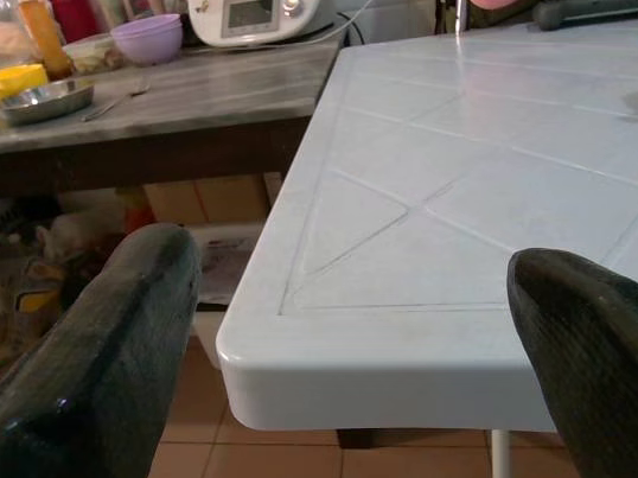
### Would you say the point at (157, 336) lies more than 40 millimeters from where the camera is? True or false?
True.

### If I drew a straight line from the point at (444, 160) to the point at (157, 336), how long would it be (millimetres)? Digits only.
316

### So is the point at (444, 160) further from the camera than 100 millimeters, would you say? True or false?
True.

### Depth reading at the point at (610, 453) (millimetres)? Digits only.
70

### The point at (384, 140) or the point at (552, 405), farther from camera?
point at (384, 140)

